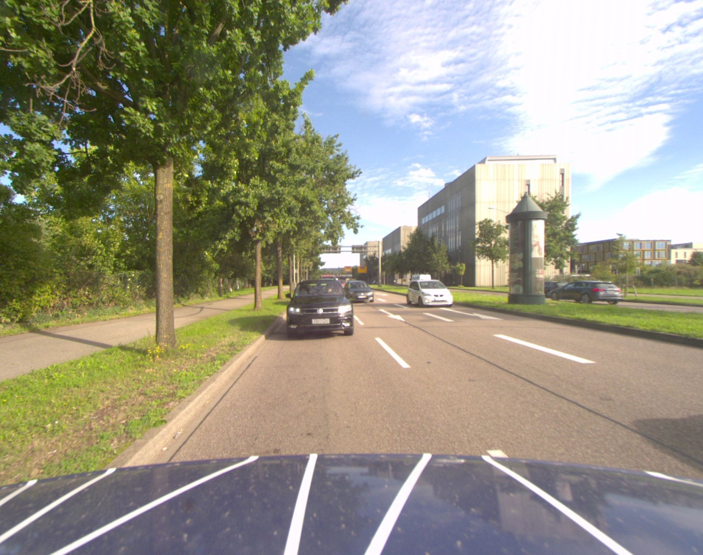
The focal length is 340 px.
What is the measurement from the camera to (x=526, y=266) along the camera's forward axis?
16.6 meters

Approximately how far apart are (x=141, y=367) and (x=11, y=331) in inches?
226

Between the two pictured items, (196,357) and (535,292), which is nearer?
(196,357)

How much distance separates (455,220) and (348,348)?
7500 centimetres

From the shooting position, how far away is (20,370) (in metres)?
5.19

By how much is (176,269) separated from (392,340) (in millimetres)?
15465

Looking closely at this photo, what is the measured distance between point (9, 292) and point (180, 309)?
9475mm

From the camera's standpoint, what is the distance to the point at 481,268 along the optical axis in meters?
67.6

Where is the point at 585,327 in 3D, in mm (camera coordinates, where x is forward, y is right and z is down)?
(10386, 6563, 1434)

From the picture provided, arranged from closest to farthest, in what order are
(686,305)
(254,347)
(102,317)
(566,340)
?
(254,347)
(566,340)
(102,317)
(686,305)

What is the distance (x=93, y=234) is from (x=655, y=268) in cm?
7390

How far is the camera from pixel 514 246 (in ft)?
55.9

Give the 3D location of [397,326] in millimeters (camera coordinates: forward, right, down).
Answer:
(12209, 1536, 1739)

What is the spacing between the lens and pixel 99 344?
24.8 feet

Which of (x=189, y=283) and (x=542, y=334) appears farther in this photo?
(x=189, y=283)

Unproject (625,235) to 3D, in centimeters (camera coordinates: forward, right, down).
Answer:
(2788, 2025, -311)

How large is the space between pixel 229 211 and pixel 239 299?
12203 mm

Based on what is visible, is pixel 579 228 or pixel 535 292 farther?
pixel 579 228

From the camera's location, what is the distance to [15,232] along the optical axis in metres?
8.06

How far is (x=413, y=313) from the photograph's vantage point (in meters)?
16.5

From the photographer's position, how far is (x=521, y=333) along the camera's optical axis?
10.3 metres

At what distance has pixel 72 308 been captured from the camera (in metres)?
10.3

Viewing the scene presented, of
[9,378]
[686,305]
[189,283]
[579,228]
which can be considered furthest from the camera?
[579,228]
